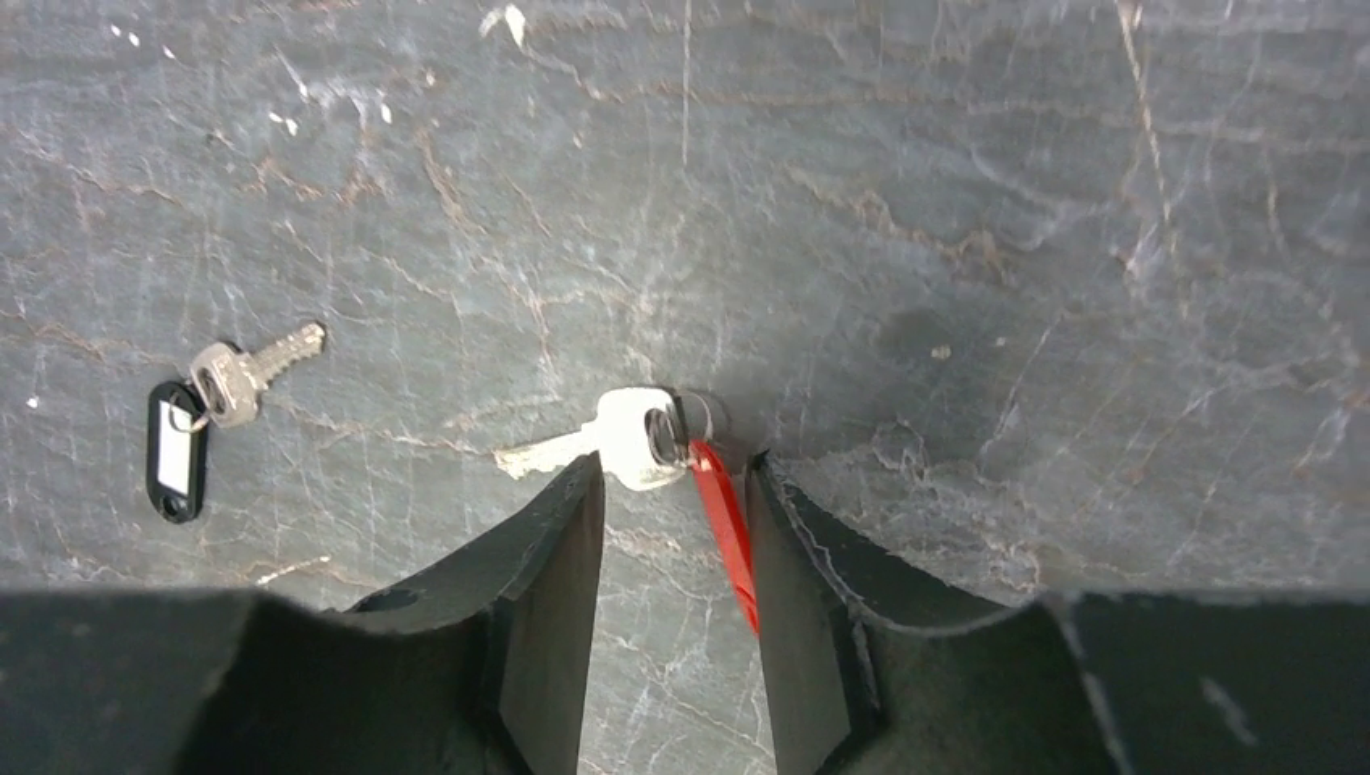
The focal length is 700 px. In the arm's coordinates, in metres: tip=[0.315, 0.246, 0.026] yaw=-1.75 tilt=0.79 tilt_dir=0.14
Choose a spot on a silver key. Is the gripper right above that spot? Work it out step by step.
Silver key: at (230, 375)
Where the gripper would land: (695, 451)
Error right in the picture ≈ -0.145 m
Error up in the picture ≈ 0.012 m
Picture right, in the arm's axes = (cos(yaw), sin(yaw)) = (cos(-1.75), sin(-1.75)) = (-0.178, -0.984)
Picture up, in the arm's axes = (-sin(yaw), cos(yaw)) = (0.984, -0.178)
Move = error right × picture right + error up × picture up = -0.145 × (-0.178, -0.984) + 0.012 × (0.984, -0.178) = (0.038, 0.141) m
New position = tip + move = (0.315, 0.246) + (0.038, 0.141) = (0.353, 0.387) m
Length of the move = √(0.038² + 0.141²) = 0.146 m
Lined up (within 0.02 m)? 0.146 ≥ 0.02, so no
